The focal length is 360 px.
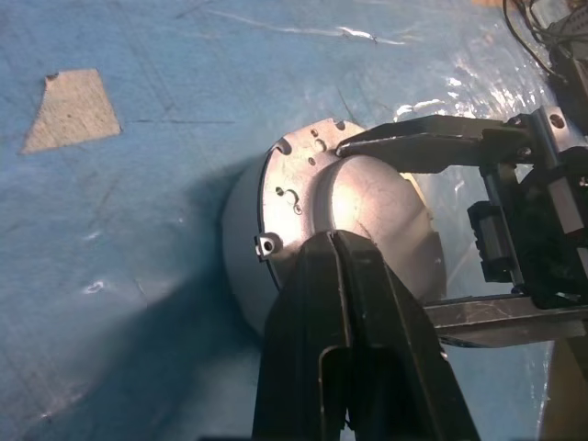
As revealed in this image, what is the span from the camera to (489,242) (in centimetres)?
14.7

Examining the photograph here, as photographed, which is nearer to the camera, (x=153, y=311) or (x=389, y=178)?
(x=153, y=311)

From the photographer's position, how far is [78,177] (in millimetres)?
108

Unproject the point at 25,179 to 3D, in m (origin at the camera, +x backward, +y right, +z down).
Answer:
(-0.099, -0.074, -0.013)

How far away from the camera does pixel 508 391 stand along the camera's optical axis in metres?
0.216

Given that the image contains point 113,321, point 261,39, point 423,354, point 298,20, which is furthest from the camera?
point 298,20

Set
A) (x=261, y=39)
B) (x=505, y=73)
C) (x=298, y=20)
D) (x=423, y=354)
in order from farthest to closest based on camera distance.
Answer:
(x=505, y=73)
(x=298, y=20)
(x=261, y=39)
(x=423, y=354)

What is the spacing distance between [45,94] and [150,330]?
7.9 centimetres

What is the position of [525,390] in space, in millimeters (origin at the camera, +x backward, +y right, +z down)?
(-228, 146, 104)

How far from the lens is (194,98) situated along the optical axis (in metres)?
0.144

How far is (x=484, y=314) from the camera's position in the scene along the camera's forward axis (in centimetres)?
11.2

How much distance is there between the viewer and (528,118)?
0.141 metres

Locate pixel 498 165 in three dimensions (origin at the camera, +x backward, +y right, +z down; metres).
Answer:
(-0.145, 0.082, -0.024)

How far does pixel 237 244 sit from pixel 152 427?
57 mm

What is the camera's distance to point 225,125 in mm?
150

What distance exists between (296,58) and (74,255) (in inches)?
5.91

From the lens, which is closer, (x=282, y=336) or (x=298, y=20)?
(x=282, y=336)

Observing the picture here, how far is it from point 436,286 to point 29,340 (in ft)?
0.409

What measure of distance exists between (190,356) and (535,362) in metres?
0.245

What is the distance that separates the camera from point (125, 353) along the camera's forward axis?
3.97 inches

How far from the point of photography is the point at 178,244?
0.120 m

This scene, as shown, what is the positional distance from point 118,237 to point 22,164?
0.032m

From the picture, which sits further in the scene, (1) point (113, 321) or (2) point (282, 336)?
(1) point (113, 321)
